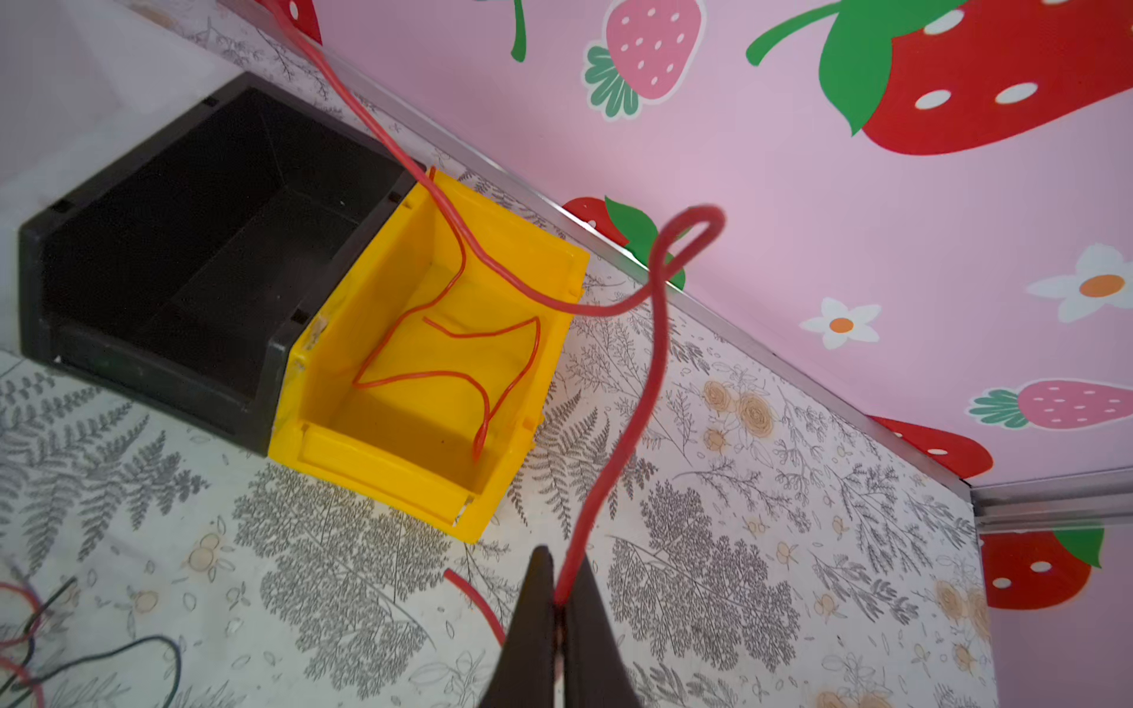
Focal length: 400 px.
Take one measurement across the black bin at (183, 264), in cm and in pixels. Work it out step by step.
Actual size ≈ 18.2 cm
Edge pixels: (117, 389), (281, 90)
Size in pixels = √((281 - 117)² + (389 - 90)²) = 341 px
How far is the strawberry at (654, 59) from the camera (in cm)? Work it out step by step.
Actual size ≈ 7.8 cm
Edge pixels: (587, 59), (691, 59)
Size in pixels = 691 - 587 = 104 px
Depth = focal length × actual size / size in pixels = 400 × 7.8 / 104 = 30.0 cm
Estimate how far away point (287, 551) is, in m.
0.220
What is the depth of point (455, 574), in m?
0.240
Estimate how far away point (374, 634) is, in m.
0.217
